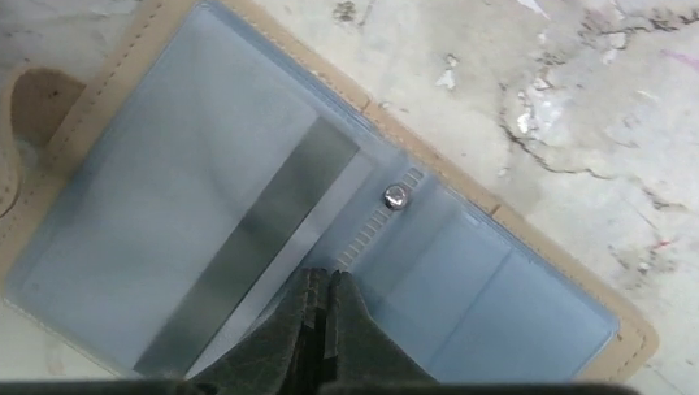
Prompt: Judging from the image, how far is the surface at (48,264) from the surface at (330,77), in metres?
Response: 0.092

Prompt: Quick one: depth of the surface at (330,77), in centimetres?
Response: 14.5

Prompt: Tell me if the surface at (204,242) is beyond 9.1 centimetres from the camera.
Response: Yes

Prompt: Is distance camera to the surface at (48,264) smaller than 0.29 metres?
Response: Yes

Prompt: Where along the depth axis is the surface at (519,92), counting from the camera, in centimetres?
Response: 14.5

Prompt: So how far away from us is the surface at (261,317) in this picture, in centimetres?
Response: 15.3

